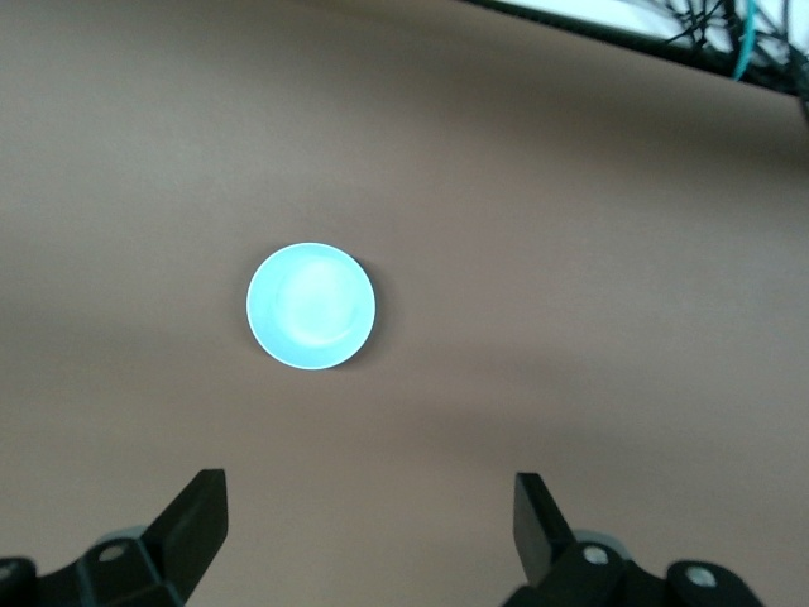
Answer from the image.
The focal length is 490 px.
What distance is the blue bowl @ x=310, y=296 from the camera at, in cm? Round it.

about 49cm

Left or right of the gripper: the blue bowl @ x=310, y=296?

left

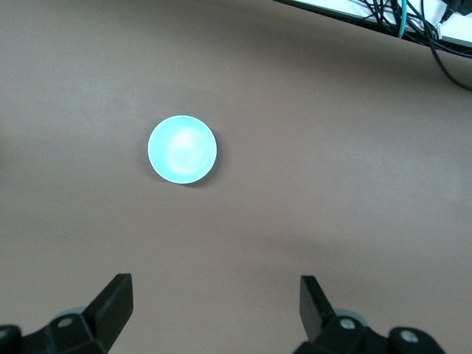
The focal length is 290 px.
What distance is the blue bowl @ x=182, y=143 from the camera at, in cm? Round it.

about 53cm

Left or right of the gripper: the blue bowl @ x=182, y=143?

left

